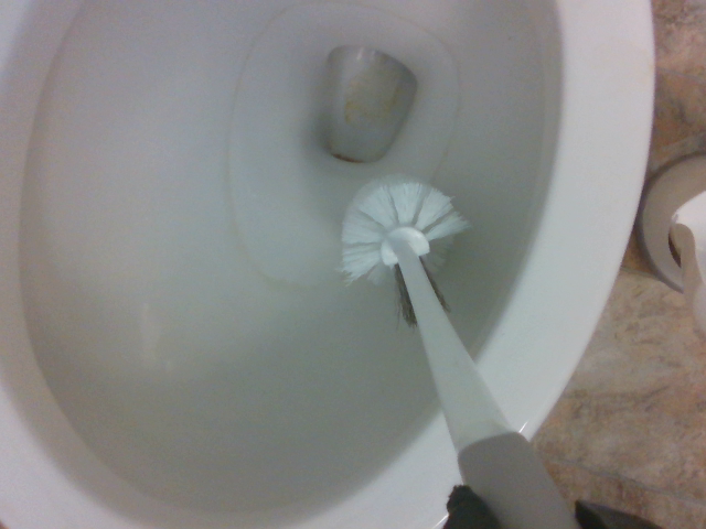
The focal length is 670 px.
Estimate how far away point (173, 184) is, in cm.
46.0
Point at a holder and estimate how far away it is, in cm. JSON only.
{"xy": [675, 236], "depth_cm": 60.0}
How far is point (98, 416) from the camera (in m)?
0.354
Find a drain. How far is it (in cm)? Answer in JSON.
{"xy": [370, 99], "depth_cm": 58.1}
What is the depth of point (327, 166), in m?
0.540
